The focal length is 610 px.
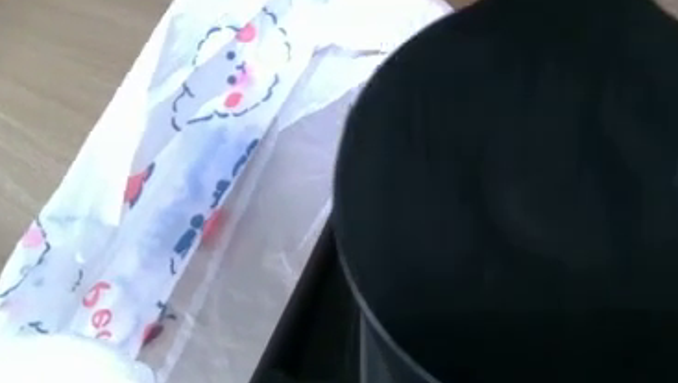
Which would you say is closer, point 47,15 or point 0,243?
point 0,243

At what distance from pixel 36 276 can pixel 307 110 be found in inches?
7.60

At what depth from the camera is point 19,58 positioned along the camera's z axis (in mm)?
624

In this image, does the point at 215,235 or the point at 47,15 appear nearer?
the point at 215,235

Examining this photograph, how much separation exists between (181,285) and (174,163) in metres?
0.080

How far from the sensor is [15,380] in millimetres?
296

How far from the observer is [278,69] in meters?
0.415

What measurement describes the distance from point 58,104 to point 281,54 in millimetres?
255

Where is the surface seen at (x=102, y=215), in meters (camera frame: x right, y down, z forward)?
(-0.139, 0.015, 0.381)

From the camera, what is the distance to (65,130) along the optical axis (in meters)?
0.540

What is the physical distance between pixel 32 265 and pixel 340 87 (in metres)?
0.214

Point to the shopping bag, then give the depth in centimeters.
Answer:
[185,265], 40.4 centimeters

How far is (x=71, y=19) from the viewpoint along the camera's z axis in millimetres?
617

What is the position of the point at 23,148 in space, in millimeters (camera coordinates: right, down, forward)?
(-265, -35, 554)

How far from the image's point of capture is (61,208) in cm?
38.5

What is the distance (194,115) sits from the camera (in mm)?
399

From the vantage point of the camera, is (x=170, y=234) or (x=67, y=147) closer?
(x=170, y=234)

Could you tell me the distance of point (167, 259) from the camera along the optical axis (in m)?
0.387
